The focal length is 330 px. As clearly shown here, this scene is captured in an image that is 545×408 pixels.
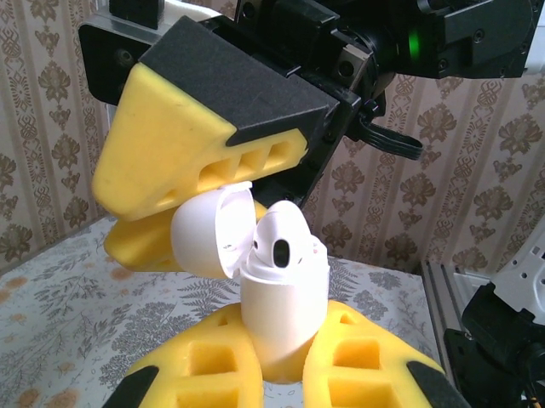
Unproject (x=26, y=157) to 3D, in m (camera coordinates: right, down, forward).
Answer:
(-0.449, -0.085, 0.593)

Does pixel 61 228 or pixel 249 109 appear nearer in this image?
pixel 249 109

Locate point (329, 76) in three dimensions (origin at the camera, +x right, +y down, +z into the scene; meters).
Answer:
(0.021, -0.049, 0.126)

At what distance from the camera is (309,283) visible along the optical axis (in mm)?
70

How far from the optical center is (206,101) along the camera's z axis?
0.281ft

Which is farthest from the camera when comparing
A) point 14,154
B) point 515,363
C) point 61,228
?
point 61,228

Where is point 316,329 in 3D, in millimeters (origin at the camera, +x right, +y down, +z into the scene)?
(9, 28, 74)

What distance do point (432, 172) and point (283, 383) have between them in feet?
2.154

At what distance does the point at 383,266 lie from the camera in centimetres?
75.2

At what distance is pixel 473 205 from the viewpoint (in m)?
0.651

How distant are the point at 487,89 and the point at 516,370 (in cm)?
45.2

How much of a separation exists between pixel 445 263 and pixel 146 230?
2.402 ft

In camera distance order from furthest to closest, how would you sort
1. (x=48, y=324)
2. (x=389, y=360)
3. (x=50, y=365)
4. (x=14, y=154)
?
(x=14, y=154) > (x=48, y=324) > (x=50, y=365) > (x=389, y=360)

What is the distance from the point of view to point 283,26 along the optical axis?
4.73 inches

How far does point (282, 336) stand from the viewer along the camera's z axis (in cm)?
7.1

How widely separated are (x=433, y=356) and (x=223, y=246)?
1.702 feet

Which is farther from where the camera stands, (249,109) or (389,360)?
(249,109)

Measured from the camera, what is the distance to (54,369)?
1.328 feet

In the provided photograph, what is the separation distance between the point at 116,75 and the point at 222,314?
0.438 ft

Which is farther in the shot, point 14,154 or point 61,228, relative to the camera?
point 61,228

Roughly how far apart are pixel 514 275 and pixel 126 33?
0.423m

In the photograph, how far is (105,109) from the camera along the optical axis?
75.2 cm

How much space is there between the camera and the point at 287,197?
15.2cm
